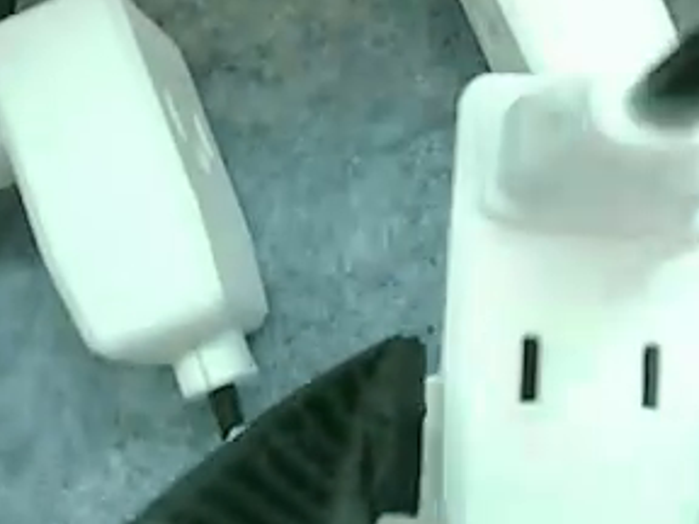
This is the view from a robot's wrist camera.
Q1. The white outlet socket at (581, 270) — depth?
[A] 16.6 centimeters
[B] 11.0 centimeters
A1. B

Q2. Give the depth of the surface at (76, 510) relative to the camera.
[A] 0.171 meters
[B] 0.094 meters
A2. A

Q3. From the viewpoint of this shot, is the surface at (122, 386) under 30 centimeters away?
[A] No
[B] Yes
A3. B

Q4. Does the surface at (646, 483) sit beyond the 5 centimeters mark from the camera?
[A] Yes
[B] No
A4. A

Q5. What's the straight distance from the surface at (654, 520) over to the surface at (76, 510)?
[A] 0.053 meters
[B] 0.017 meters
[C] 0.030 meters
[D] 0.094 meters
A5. D

